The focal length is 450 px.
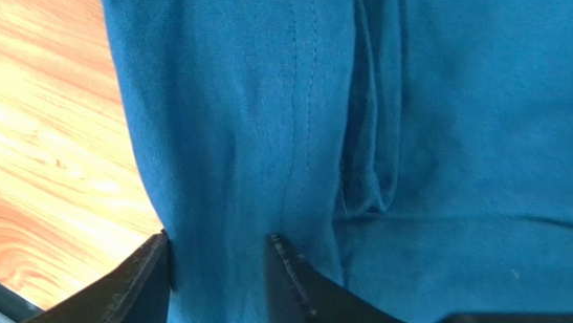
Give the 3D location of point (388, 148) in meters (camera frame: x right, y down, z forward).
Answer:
(0.030, -0.004, 0.141)

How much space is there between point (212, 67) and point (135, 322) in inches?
3.14

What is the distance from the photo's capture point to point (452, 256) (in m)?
0.143

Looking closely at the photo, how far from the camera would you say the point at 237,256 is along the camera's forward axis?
0.486ft

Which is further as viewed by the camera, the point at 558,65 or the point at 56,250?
the point at 56,250

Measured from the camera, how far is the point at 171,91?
0.445 ft

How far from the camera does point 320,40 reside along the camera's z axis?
0.132 m

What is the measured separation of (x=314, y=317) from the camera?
80 mm

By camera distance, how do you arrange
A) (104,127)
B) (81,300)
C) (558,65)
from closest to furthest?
(81,300) < (558,65) < (104,127)

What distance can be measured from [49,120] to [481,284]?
179 mm

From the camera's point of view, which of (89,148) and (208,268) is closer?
(208,268)

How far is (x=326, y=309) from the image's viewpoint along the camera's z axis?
3.37 inches

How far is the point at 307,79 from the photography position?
134 millimetres

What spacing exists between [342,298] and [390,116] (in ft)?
0.212

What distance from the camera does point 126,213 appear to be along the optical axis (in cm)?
18.5

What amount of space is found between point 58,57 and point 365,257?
0.148m

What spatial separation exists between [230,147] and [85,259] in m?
0.105

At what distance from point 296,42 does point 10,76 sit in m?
0.142

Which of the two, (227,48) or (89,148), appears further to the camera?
(89,148)

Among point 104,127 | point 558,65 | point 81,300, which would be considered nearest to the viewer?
point 81,300

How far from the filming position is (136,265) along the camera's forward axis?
10.8cm

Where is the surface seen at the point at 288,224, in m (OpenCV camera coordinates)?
(0.000, 0.020, 0.144)

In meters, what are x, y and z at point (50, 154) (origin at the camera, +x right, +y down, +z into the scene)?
(-0.107, -0.004, 0.193)
